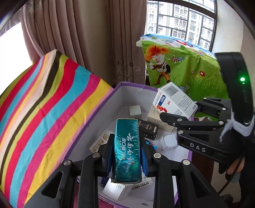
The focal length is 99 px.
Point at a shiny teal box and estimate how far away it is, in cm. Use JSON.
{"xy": [127, 150], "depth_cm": 8.7}
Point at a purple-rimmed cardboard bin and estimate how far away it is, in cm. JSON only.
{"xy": [102, 110], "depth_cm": 26.9}
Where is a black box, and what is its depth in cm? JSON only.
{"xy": [148, 128], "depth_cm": 29.7}
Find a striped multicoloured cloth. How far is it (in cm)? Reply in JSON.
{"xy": [47, 112], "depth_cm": 25.3}
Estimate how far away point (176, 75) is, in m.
0.435
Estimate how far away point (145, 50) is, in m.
0.403
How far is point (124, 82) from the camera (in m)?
0.320
